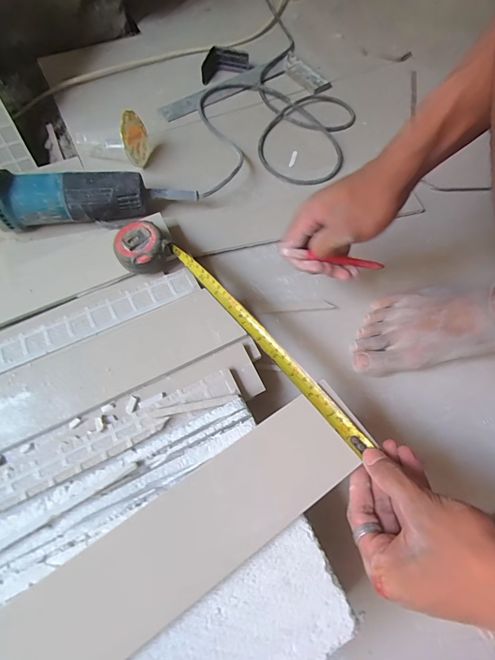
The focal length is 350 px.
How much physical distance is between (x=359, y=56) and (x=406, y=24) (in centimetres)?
15.4

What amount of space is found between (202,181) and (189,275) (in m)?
0.20

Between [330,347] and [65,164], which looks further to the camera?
[65,164]

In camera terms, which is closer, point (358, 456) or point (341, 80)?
point (358, 456)

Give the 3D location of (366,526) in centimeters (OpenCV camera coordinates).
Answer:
(9.2, 15.2, 27.0)

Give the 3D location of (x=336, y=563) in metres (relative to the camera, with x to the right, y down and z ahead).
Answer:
(0.089, 0.234, 0.350)

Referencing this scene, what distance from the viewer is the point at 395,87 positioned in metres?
0.66

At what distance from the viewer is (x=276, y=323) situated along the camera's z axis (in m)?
0.45

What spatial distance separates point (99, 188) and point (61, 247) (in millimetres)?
92

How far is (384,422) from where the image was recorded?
40.0 centimetres

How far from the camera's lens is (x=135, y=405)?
0.35 meters

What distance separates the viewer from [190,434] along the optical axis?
320 millimetres

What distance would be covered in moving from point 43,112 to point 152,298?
0.45m

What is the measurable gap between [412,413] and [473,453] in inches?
2.89

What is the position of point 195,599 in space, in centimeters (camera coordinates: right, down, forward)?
(-3.9, 20.1, 26.1)

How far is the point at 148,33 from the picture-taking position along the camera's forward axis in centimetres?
70.6

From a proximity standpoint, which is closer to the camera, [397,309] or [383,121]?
[397,309]

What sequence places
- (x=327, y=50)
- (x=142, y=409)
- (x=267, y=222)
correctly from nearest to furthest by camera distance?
1. (x=142, y=409)
2. (x=267, y=222)
3. (x=327, y=50)

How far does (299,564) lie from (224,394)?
160 mm

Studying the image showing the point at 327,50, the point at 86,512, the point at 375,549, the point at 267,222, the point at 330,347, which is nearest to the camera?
the point at 375,549

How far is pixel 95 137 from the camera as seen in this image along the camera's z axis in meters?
0.56

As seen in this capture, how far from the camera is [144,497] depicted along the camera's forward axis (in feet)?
0.98

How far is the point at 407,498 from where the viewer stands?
0.833ft
